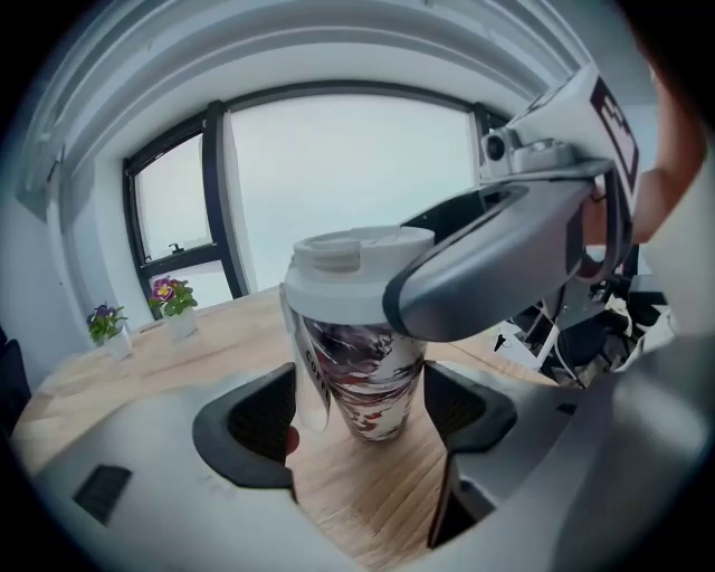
Estimate the distance from the camera to pixel x=350, y=137. Use a full sentence.

The image puts pixel x=350, y=137 at a depth of 77.2 cm.

Find which of pixel x=479, y=198 and pixel x=238, y=161 lies farther from the camera. Use a full sentence.

Of pixel x=479, y=198 and pixel x=238, y=161, the one farther from the camera is pixel x=238, y=161.

How far away from the viewer does pixel x=302, y=189 sit? Use a full sentence.

The distance from the camera to pixel x=302, y=189 is 84.1 cm.

Now determine: pixel x=373, y=152 or pixel x=219, y=371, which is farther from the camera? Use a full sentence.

When pixel x=373, y=152 and pixel x=219, y=371 are compared by camera distance, the farther is pixel x=373, y=152.

What's the z-distance of pixel x=287, y=175 from the camera? Use a full sentence.

From the lens, pixel x=287, y=175 is about 80.0 cm away.

Roughly how far is pixel x=238, y=161 from pixel x=373, y=152 in the actual scene? Use a full sentence.

Pixel x=238, y=161 and pixel x=373, y=152 are 78.4 cm apart.

